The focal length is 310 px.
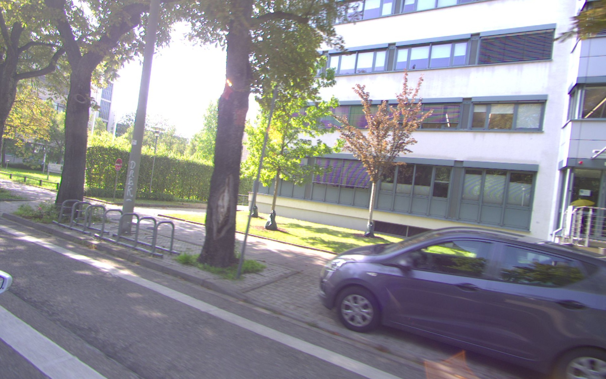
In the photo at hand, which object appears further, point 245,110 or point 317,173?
point 317,173

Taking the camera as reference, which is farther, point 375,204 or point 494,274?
point 375,204

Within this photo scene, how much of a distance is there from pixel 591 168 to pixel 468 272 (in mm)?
11686

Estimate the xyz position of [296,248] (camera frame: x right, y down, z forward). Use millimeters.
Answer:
(-235, 1516, 9770)

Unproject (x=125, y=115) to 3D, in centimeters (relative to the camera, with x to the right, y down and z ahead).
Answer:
(-3302, -1473, 5761)

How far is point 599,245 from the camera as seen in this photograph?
9.81 meters

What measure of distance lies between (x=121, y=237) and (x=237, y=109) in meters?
4.17

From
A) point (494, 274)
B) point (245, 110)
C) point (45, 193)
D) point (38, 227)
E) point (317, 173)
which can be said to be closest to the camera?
point (494, 274)

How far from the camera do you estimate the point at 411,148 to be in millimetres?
16274

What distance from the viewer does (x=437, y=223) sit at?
1548 cm

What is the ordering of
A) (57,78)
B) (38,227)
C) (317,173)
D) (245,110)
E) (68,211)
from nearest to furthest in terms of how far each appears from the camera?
(245,110), (38,227), (68,211), (317,173), (57,78)

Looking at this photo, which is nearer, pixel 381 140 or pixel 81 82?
pixel 81 82

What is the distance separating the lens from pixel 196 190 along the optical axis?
77.9ft

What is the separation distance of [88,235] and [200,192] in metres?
16.7

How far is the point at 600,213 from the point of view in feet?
37.5

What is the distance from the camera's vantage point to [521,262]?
11.7 ft

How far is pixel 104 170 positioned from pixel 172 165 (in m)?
4.26

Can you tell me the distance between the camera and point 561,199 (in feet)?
41.6

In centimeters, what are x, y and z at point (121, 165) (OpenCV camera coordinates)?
(-909, -154, 1543)

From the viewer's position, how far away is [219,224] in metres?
5.97

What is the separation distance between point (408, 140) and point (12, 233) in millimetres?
15612

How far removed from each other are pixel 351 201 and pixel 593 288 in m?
14.7

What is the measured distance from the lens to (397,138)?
14168 millimetres
